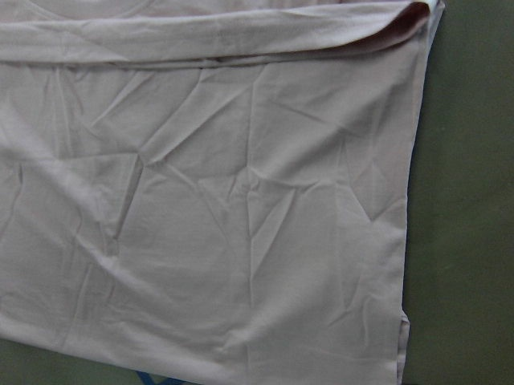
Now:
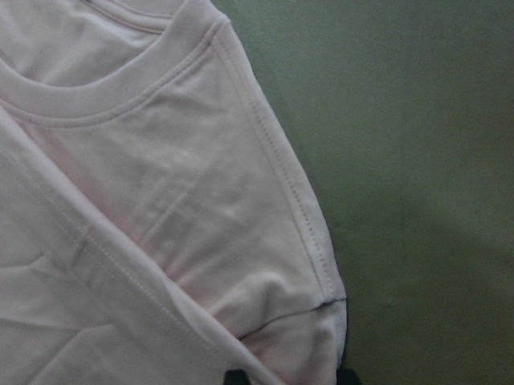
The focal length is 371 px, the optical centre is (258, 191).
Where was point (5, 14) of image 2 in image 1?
out of view
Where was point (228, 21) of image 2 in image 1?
out of view
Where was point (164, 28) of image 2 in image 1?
out of view
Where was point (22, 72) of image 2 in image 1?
out of view
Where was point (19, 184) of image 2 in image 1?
out of view
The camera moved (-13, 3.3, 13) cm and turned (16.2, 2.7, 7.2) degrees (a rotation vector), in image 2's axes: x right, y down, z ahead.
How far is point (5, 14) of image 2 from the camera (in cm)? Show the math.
In image 1: out of view, so can't triangulate
Depth by eye ≈ 20.0 cm
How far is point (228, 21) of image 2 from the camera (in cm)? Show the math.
In image 1: out of view, so can't triangulate
Depth by eye ≈ 17.4 cm
